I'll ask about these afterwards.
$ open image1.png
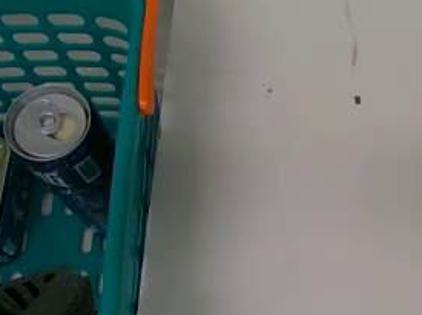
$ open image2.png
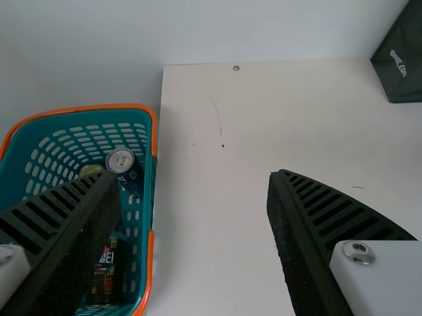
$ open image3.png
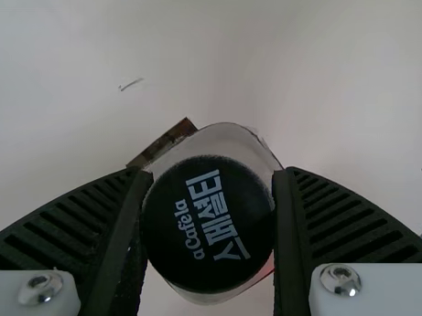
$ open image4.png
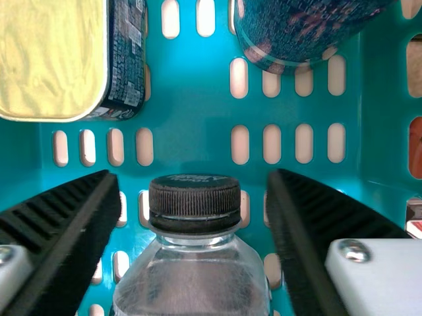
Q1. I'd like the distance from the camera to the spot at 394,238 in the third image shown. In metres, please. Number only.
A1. 0.085

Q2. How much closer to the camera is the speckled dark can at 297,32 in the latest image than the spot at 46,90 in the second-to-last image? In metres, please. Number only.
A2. 0.250

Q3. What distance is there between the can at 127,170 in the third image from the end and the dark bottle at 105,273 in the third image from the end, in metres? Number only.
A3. 0.195

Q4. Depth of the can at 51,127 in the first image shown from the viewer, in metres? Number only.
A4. 0.396

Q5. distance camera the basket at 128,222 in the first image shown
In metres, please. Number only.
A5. 0.311

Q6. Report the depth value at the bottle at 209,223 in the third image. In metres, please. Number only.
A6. 0.105

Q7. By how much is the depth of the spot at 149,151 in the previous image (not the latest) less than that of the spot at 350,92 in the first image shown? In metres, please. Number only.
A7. 0.067

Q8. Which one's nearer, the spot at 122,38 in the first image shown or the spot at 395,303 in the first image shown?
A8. spot at 395,303 in the first image shown

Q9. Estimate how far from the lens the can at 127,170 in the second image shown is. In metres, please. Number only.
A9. 0.468

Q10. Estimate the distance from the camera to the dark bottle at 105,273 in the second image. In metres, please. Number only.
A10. 0.469

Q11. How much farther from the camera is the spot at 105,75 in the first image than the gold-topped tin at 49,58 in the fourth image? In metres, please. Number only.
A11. 0.395

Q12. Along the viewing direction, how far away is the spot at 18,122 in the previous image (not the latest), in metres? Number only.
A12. 0.331

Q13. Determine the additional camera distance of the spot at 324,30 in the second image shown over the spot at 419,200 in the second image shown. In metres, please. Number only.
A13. 0.095

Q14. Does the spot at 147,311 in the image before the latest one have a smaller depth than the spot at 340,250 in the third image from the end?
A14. nope

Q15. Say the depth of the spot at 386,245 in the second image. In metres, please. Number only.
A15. 0.067

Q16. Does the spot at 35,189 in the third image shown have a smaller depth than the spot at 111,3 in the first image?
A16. yep

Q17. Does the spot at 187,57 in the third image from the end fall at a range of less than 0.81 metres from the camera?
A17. yep

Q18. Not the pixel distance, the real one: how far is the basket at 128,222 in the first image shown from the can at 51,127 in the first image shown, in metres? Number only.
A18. 0.114

